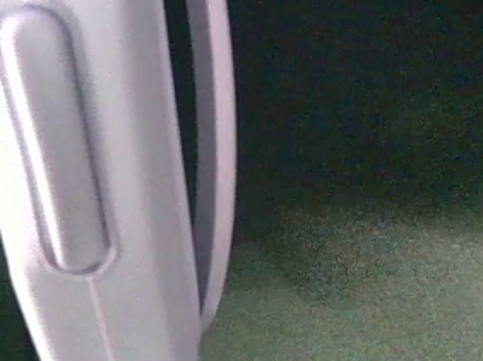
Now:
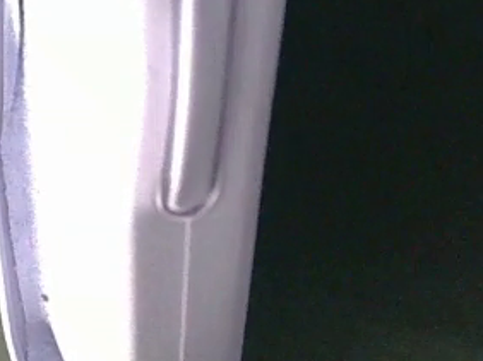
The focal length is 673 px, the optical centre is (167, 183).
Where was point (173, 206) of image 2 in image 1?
moved
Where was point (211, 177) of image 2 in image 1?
moved
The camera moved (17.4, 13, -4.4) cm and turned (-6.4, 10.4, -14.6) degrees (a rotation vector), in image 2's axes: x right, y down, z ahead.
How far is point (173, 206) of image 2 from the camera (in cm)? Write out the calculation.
Match in image 1: it moved, so can't triangulate
Estimated depth ≈ 5.5 cm
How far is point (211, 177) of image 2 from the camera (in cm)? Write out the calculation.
Match in image 1: it moved, so can't triangulate
Estimated depth ≈ 5.4 cm
